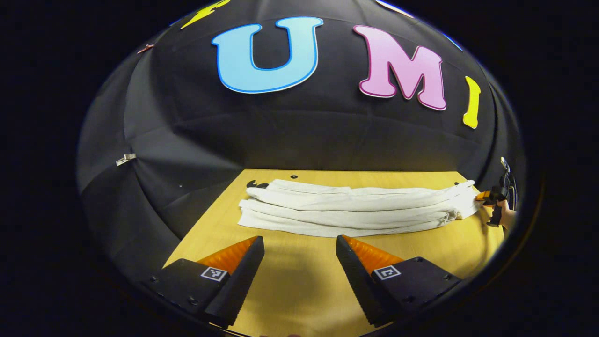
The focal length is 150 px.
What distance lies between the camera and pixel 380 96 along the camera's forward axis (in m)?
0.318

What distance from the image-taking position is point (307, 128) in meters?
0.440

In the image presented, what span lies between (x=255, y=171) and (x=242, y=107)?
0.314 meters

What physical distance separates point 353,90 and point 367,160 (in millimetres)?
292

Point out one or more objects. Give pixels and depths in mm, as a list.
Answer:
- wooden table (299, 271): 226 mm

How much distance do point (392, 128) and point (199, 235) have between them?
668mm

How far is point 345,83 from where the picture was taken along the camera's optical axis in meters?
0.317

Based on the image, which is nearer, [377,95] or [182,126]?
[377,95]

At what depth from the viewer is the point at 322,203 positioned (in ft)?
1.349

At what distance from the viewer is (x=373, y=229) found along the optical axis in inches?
12.13

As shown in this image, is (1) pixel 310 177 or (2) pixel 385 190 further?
(1) pixel 310 177

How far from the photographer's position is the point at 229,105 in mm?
391

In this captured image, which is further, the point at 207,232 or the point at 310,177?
the point at 310,177

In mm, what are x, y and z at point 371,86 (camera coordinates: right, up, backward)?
(195, 256, -304)

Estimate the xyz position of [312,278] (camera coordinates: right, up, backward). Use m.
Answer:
(0.026, -0.225, -0.211)

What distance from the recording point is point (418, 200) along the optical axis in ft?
1.182

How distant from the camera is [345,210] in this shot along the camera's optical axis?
37.8 cm

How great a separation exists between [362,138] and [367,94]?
0.542ft
